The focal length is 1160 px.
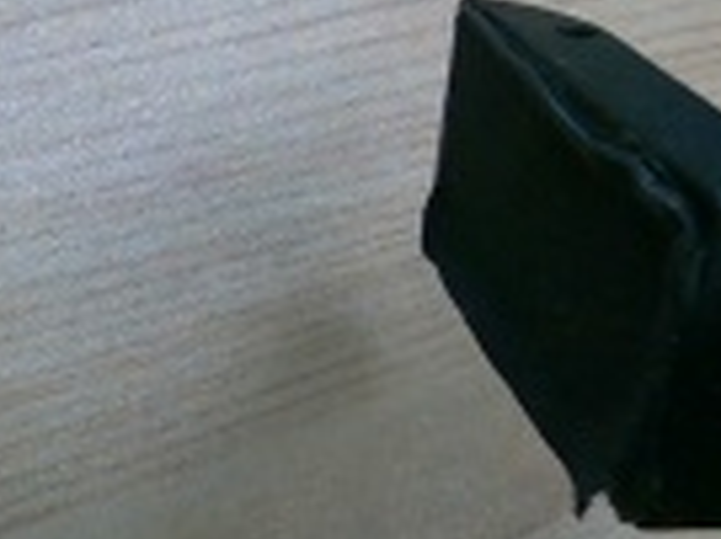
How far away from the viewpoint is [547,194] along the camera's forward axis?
0.088 metres

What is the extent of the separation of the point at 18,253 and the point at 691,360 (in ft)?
0.194

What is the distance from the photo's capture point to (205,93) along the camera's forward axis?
122 mm

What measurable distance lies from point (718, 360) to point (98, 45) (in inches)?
2.72

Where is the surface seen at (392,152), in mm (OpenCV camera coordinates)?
(3, -13, 129)

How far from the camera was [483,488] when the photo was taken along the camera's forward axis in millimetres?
118

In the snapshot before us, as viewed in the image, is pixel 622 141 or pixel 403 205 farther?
pixel 403 205

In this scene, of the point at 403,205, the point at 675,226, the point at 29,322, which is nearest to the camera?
the point at 675,226

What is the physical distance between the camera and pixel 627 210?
7.9 centimetres

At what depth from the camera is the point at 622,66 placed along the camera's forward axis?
9.0 centimetres

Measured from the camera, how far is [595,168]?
8.2 cm

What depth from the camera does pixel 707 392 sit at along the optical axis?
0.259 feet

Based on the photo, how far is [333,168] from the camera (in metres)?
0.125

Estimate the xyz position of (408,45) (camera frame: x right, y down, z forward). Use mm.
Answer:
(5, -26, 135)

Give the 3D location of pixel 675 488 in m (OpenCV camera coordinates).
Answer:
(0.019, 0.013, 0.082)

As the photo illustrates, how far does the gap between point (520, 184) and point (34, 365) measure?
0.045 metres

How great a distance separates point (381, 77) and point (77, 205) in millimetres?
39

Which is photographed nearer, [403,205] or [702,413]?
[702,413]

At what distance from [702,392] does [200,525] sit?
46 millimetres

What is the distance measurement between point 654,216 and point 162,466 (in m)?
0.050

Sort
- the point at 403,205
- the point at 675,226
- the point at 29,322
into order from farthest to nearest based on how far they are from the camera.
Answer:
the point at 403,205
the point at 29,322
the point at 675,226

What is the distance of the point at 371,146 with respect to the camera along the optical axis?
0.128 metres
